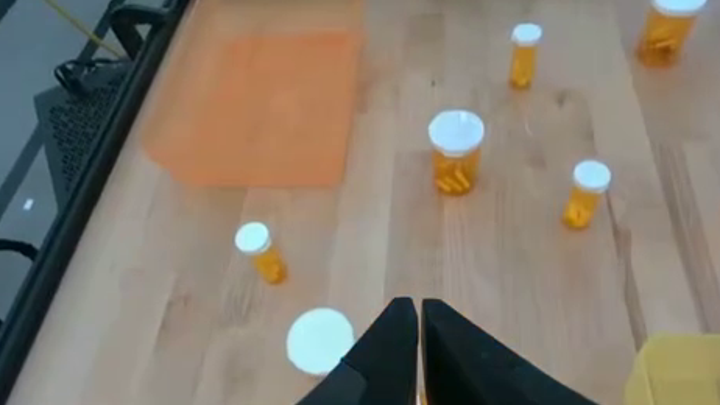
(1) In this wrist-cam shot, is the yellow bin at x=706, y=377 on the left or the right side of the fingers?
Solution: right
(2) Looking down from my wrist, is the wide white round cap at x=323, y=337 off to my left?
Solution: Yes
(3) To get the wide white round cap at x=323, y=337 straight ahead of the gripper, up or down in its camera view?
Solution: down
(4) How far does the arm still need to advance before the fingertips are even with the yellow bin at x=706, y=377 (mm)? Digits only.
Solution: 193
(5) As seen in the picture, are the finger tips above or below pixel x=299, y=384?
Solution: Above
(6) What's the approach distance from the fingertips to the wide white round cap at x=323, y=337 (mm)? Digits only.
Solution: 189
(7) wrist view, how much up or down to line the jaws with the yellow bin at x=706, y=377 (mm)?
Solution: 153 down
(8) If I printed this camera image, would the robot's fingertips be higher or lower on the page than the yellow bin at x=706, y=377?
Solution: Higher
